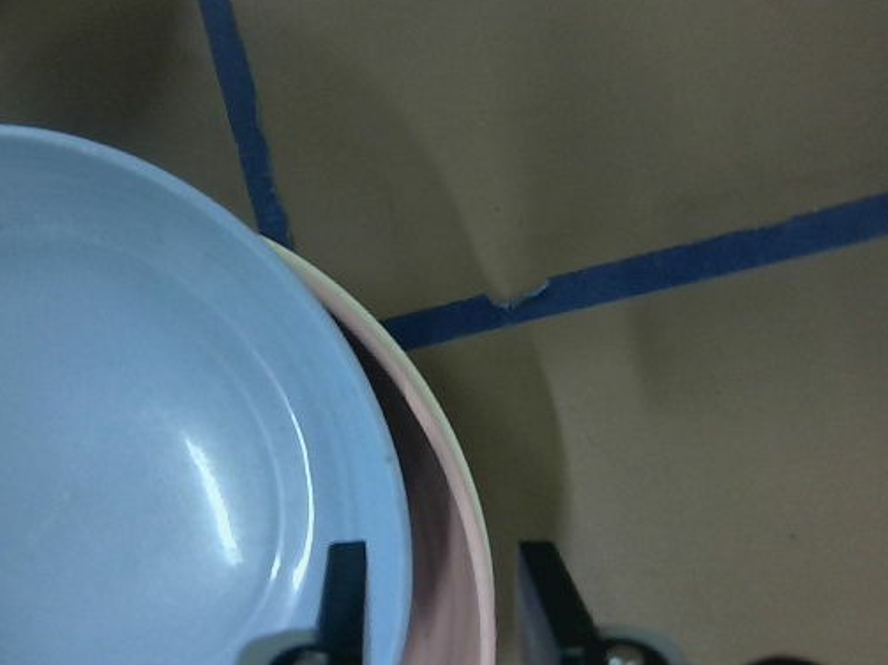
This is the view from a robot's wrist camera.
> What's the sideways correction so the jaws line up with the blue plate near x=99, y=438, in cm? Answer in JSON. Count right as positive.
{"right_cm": -9.0}
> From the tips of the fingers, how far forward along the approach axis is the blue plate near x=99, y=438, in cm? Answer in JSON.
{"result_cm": 6.8}
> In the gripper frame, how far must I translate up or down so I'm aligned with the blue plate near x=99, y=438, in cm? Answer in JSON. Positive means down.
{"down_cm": -1.4}
